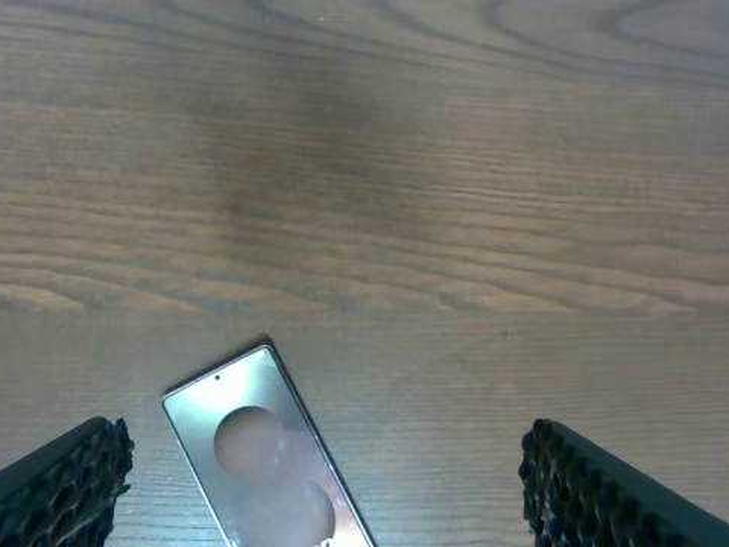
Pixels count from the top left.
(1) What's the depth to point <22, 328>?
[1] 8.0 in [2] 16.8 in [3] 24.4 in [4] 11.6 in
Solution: [4]
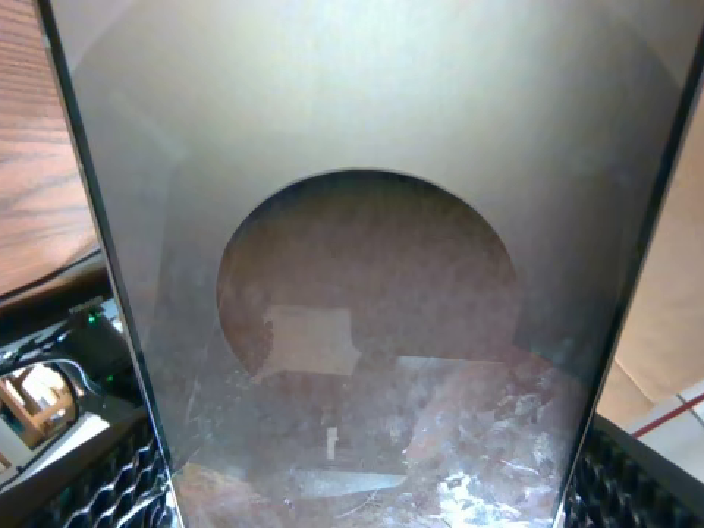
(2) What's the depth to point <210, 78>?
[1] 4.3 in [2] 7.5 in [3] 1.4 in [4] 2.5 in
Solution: [4]
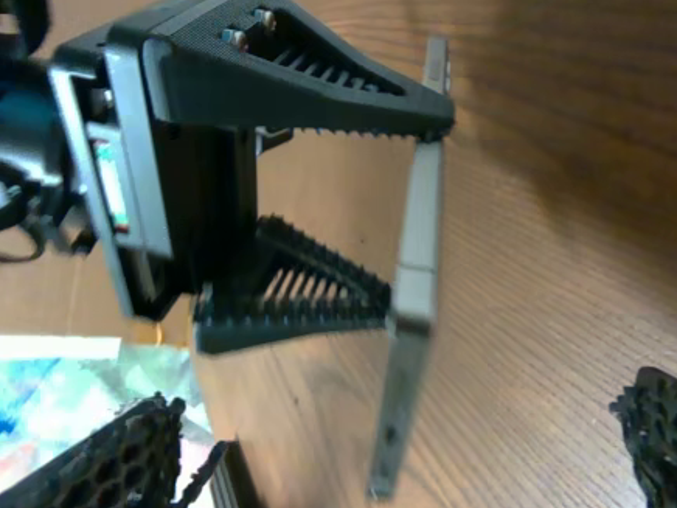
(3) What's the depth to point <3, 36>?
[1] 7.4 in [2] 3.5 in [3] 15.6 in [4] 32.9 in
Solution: [1]
